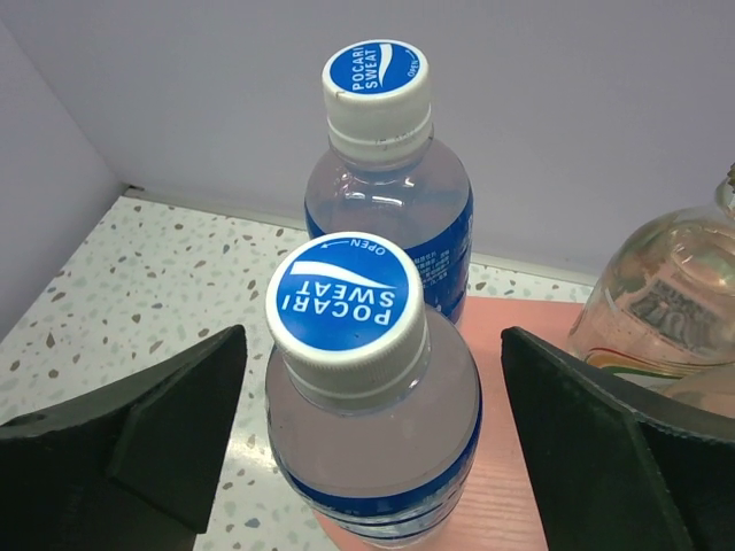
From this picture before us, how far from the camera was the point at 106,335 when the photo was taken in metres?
0.752

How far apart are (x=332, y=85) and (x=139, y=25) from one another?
0.666 meters

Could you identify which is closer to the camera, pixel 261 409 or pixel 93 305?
pixel 261 409

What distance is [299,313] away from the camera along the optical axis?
0.081 meters

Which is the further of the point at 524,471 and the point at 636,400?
the point at 524,471

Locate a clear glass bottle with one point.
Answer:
(655,300)

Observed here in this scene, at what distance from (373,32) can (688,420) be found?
556 mm

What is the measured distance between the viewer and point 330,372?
78mm

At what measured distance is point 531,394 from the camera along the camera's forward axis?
0.121 m

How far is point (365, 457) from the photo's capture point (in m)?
0.101

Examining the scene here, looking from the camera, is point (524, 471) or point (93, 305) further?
point (93, 305)

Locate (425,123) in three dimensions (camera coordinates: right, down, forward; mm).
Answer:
(14, -45, 128)

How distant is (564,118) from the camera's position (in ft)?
1.776

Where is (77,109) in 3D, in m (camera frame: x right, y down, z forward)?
(-0.544, -0.314, 0.811)

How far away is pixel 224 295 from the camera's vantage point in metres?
0.776

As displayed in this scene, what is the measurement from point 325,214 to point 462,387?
72 mm

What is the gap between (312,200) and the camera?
15.4 cm

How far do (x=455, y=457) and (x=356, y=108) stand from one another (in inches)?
3.61
